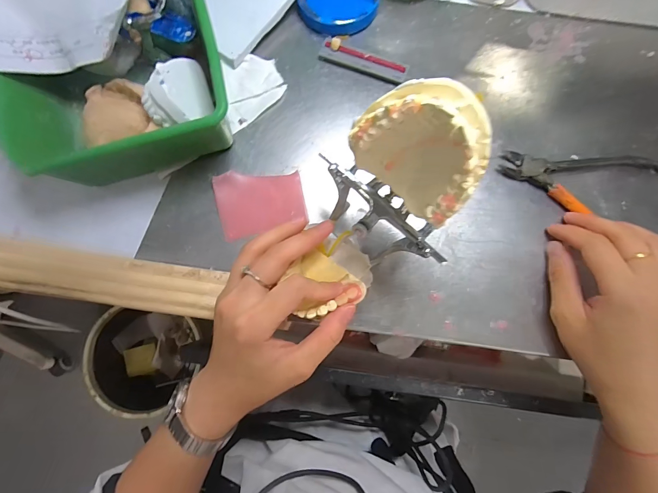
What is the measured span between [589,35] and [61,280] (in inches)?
20.86

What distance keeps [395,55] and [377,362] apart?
33.7 cm

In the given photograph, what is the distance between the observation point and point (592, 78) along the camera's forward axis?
310 millimetres

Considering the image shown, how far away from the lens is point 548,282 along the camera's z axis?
10.83 inches

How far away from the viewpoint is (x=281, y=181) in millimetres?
291

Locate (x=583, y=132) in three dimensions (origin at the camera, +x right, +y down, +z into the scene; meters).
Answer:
(0.232, -0.104, 0.301)

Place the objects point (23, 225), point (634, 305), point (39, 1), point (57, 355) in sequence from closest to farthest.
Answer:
point (634, 305), point (39, 1), point (23, 225), point (57, 355)

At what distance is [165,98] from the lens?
246mm

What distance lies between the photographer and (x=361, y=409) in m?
0.48

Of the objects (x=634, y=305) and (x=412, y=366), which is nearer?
(x=634, y=305)

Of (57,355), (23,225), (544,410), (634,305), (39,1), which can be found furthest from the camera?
(57,355)

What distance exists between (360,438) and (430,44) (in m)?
0.46

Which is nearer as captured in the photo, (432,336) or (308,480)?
(432,336)

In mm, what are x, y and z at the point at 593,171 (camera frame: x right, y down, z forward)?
(238, -68, 297)

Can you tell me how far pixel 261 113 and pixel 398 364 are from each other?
0.32m

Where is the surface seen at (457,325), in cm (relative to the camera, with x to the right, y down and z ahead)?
(10.7, 6.6, 27.5)

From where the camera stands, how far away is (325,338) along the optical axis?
0.23 meters

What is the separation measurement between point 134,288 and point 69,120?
0.519 feet

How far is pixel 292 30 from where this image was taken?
31.7 centimetres

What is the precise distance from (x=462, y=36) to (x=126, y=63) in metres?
0.31

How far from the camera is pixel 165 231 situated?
0.28 m

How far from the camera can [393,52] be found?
1.014 feet
